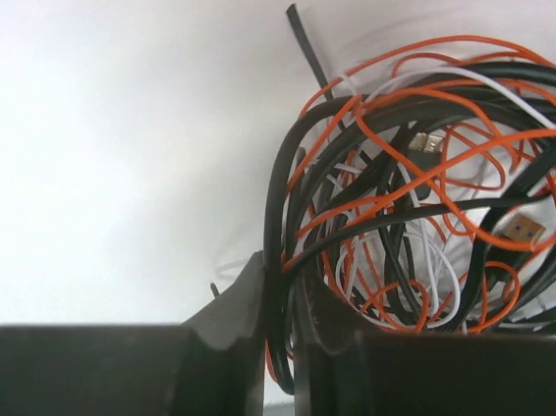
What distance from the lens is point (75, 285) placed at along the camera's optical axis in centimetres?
26.5

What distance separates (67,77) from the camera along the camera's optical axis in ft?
0.732

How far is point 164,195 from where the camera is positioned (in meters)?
0.228

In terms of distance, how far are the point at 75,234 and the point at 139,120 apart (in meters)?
0.094

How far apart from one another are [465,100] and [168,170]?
15.6 centimetres

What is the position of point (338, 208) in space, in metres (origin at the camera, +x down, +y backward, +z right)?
(0.000, -0.159, 0.025)

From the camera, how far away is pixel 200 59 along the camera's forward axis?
202 millimetres

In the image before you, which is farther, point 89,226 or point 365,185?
point 89,226

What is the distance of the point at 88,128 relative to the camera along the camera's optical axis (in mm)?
228

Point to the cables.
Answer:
[428, 206]

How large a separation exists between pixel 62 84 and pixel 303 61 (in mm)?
142

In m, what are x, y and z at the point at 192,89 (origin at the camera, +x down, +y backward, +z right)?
(-0.063, -0.207, -0.046)

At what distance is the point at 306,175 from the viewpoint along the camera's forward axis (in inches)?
5.91

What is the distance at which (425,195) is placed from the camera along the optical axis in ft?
0.591

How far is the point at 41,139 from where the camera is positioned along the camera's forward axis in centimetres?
23.8

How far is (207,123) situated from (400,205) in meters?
0.110

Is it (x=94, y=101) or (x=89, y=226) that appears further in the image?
(x=89, y=226)

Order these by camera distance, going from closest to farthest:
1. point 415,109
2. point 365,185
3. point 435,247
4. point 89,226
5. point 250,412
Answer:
1. point 250,412
2. point 415,109
3. point 365,185
4. point 435,247
5. point 89,226
